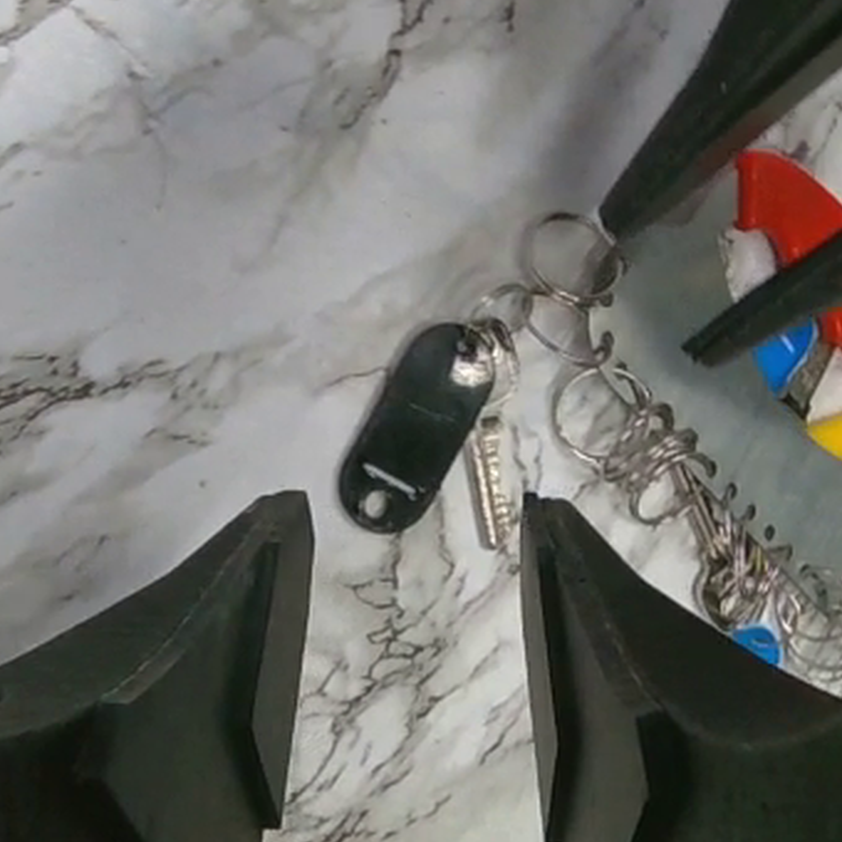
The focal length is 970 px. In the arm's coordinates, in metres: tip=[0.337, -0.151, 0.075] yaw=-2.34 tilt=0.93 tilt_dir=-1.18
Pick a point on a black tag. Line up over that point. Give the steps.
Black tag: pixel (412, 456)
Where the gripper would land: (291, 477)
Offset right in the picture ≈ 0.028 m
Offset up in the picture ≈ 0.003 m
Picture right, in the arm's axes = (cos(yaw), sin(yaw)) = (cos(-2.34), sin(-2.34)) = (-0.696, -0.718)
Picture up, in the arm's axes = (-sin(yaw), cos(yaw)) = (0.718, -0.696)
Move = offset right * picture right + offset up * picture up = 0.028 * (-0.696, -0.718) + 0.003 * (0.718, -0.696) = (-0.017, -0.022) m
New position = tip + move = (0.337, -0.151) + (-0.017, -0.022) = (0.320, -0.173) m
Distance to move = sqrt((-0.017)^2 + (-0.022)^2) = 0.028 m
Lined up already (within 0.02 m)? 0.028 >= 0.02, so no
